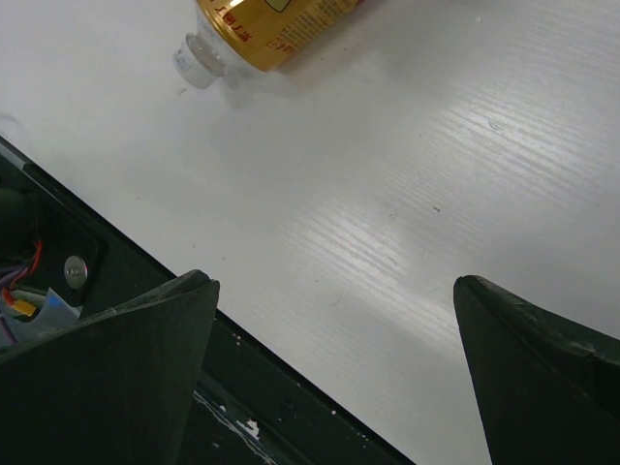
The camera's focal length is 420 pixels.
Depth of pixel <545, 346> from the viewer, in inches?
Approximately 3.2 inches.
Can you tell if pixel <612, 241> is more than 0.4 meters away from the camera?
No.
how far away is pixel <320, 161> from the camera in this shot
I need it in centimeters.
27.7 centimeters, roughly.
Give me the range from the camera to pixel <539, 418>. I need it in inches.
3.3 inches, roughly.
